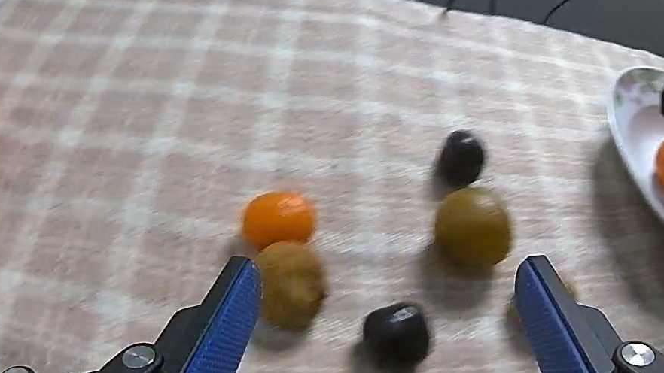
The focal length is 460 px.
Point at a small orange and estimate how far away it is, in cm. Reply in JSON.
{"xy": [275, 215], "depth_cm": 16.7}
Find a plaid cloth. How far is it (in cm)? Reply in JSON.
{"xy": [137, 103], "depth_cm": 20.5}
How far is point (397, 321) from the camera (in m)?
0.147
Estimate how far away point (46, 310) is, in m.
0.127
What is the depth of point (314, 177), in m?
0.204
